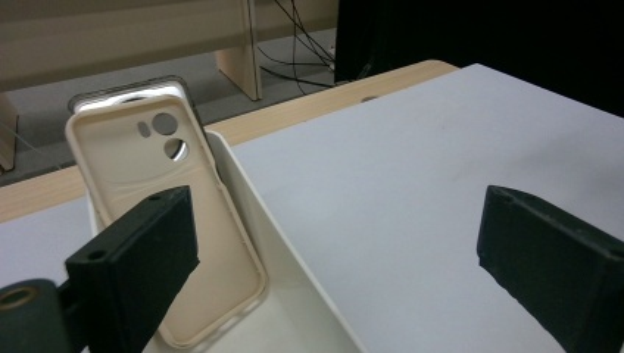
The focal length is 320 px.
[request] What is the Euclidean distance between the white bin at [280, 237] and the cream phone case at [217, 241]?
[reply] Estimated: 3.4 in.
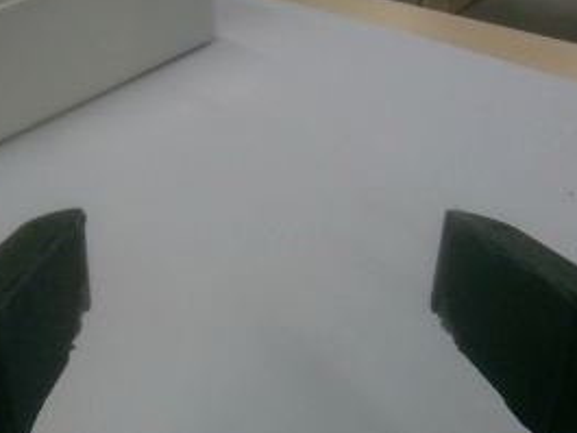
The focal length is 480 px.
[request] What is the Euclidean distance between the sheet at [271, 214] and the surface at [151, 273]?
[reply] Estimated: 3.0 in.
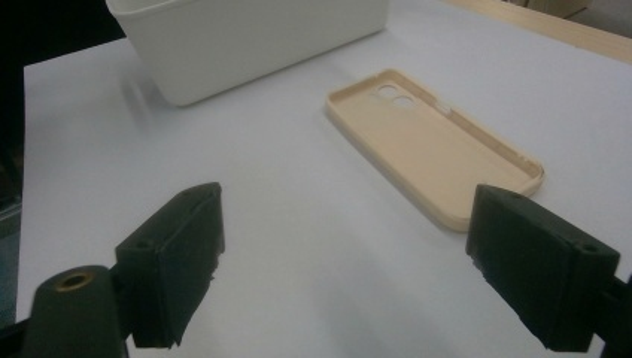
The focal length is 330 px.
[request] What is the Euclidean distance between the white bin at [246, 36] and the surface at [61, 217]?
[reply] Estimated: 8.3 in.
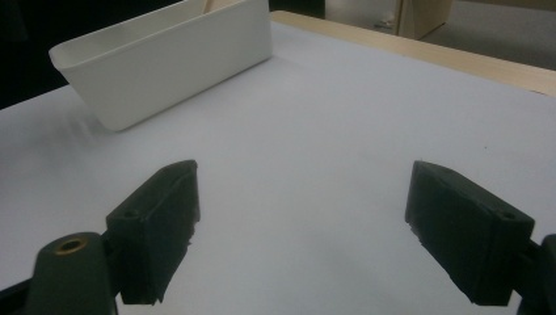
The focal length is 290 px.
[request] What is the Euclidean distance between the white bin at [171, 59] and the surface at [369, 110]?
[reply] Estimated: 9.6 in.
